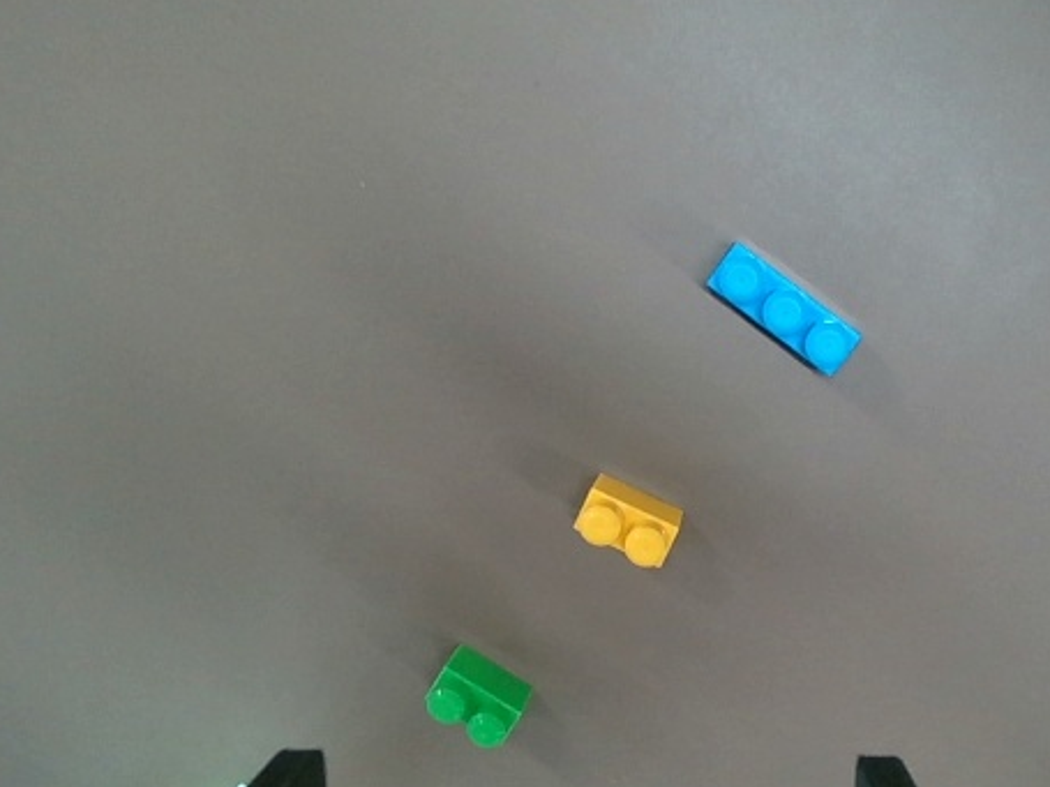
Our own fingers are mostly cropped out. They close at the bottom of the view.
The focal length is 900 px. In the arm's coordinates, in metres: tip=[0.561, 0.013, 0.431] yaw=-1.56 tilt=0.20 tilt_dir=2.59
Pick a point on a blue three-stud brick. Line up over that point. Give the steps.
Blue three-stud brick: pixel (783, 308)
Where the gripper would land: (706, 358)
Offset right in the picture ≈ 0.047 m
Offset up in the picture ≈ 0.038 m
Picture right, in the arm's axes = (cos(yaw), sin(yaw)) = (cos(-1.56), sin(-1.56)) = (0.011, -1.000)
Picture up, in the arm's axes = (-sin(yaw), cos(yaw)) = (1.000, 0.011)
Move = offset right × picture right + offset up × picture up = 0.047 × (0.011, -1.000) + 0.038 × (1.000, 0.011) = (0.039, -0.047) m
Target = tip + move = (0.561, 0.013) + (0.039, -0.047) = (0.600, -0.034) m
Distance to move = √(0.039² + (-0.047)²) = 0.061 m
Lined up before moving (within 0.02 m)? 0.061 ≥ 0.02, so no
